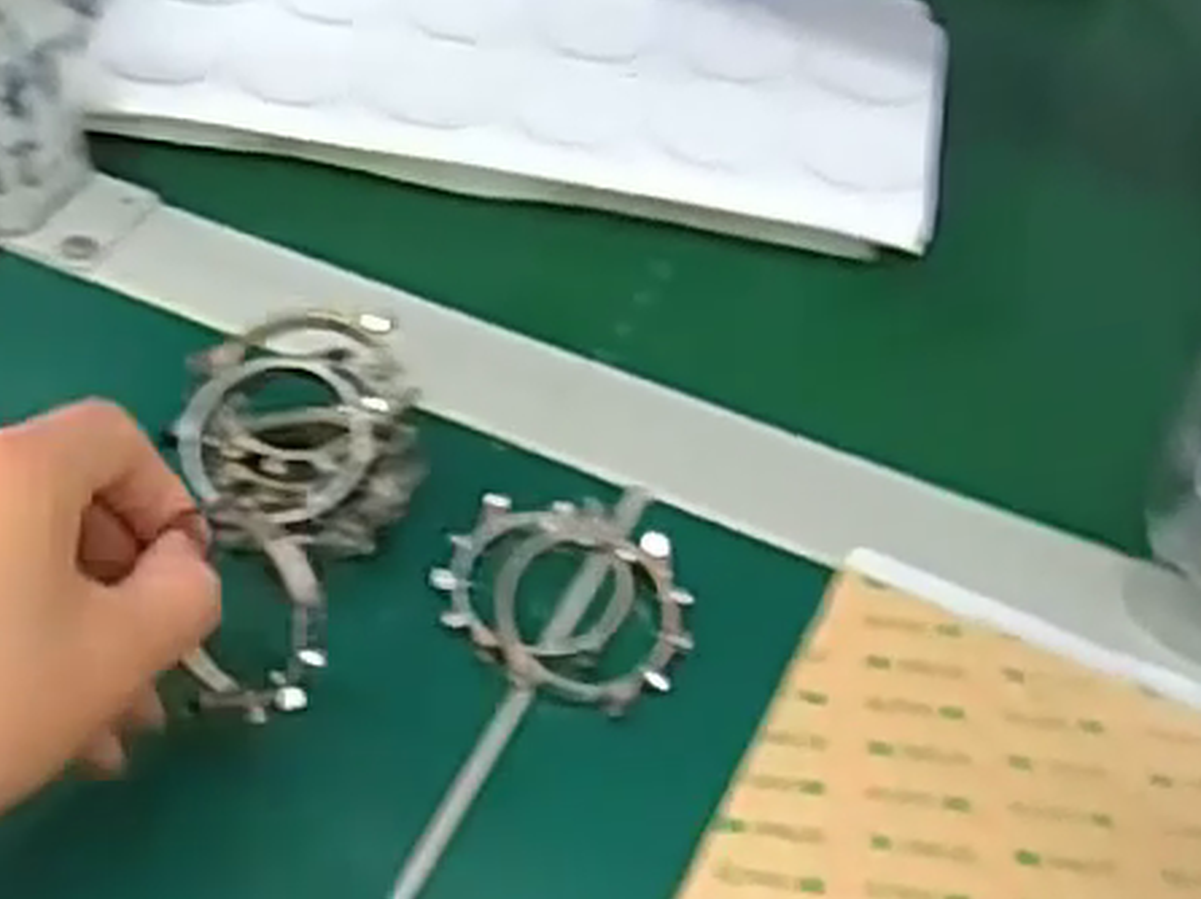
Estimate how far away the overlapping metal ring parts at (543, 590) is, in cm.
41.4
